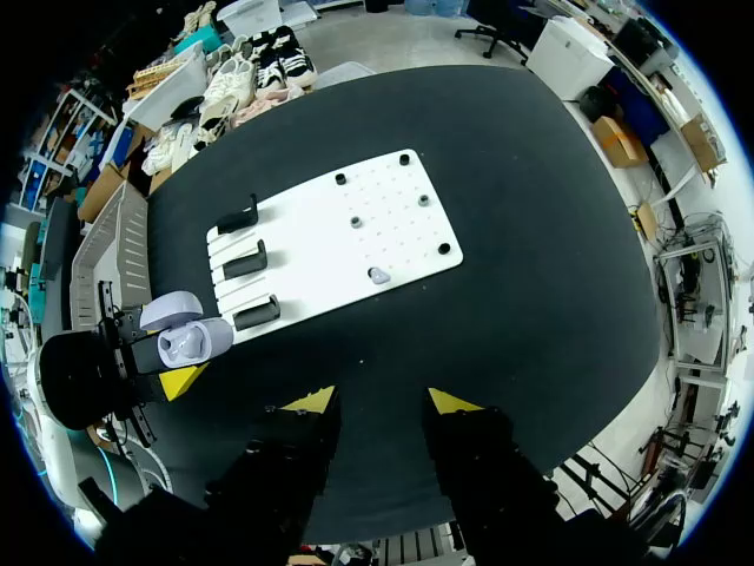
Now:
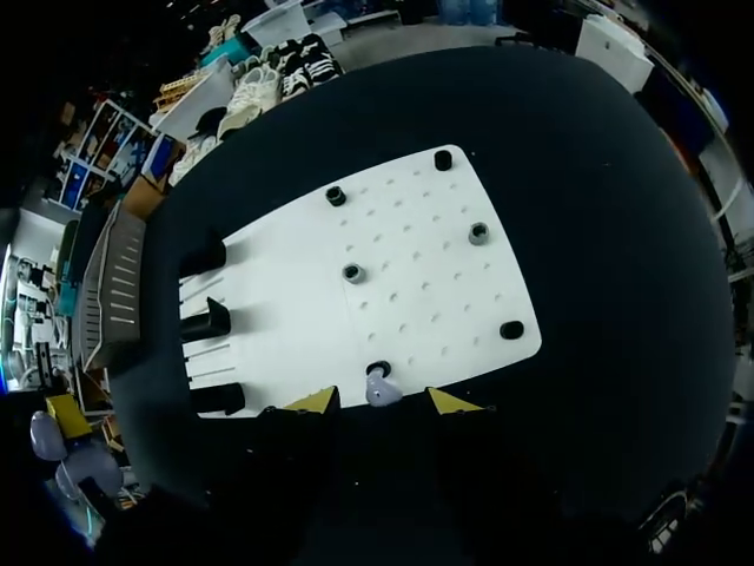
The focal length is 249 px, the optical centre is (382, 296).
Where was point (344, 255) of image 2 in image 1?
[348, 213]
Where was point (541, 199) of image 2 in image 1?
[462, 181]
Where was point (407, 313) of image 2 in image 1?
[386, 242]
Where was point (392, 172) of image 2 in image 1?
[373, 165]
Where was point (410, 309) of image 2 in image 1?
[388, 240]
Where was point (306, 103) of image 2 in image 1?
[300, 107]
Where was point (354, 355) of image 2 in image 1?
[357, 268]
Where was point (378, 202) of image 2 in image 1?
[366, 183]
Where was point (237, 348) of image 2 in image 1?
[272, 278]
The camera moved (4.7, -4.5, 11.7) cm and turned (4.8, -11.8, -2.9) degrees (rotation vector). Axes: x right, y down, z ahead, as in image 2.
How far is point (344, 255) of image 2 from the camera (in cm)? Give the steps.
In image 1: (348, 213)
Lens distortion: small
Corrected for the turn = (348, 213) rotated by (-4.8, 11.8, 2.9) degrees = (403, 236)
Parallax in x = 403 - 344 = 59 px
Pixels from centre = 403 - 382 = 21 px
Depth = (focal length * move right - pixels from centre * move ahead) / parallax = (249 * 4.7 - 21 * 11.7) / 59 = (1170.3 - 245.7) / 59 = 924.6 / 59 = 15.7 cm
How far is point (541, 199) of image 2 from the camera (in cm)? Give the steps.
In image 1: (462, 181)
Lens distortion: too large to triangulate
Depth ~ 14.6 cm
